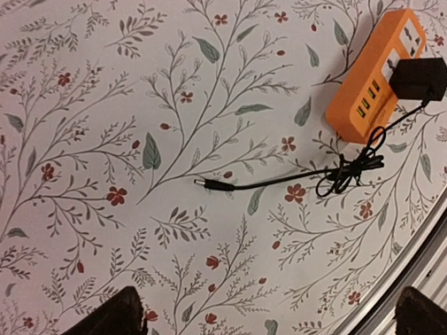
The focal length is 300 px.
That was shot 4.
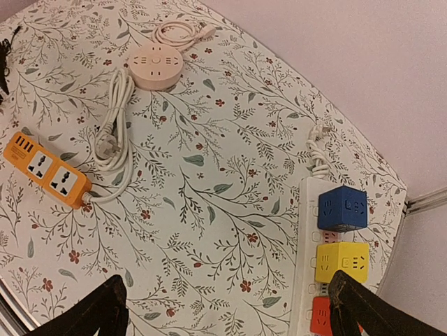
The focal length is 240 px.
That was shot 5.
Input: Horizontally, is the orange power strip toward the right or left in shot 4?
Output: Right
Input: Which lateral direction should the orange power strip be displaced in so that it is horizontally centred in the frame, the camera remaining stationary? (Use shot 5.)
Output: Right
